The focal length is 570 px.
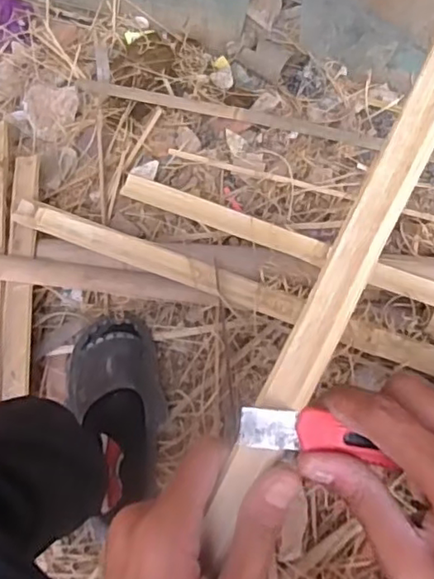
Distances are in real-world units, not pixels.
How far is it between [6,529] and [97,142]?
2.395ft

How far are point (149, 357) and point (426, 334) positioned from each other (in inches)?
16.66

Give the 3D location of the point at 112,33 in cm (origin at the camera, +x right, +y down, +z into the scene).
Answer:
(-22.7, -55.4, 113.5)

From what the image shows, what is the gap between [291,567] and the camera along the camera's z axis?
870 mm

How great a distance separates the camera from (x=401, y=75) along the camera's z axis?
1.03m

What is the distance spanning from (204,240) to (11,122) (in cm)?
45.4

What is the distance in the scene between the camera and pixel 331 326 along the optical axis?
0.30 m

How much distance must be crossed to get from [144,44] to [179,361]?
63.9 cm

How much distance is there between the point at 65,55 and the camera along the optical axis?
1085 millimetres

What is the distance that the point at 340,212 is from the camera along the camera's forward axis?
100.0cm

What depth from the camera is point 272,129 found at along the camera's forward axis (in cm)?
104.1

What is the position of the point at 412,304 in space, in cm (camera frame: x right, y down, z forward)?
(29.7, 1.0, 90.2)

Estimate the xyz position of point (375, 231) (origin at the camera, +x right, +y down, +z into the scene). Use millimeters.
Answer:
(80, -33, 289)

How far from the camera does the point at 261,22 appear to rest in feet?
3.60

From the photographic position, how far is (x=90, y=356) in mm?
922

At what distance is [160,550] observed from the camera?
30.3 cm
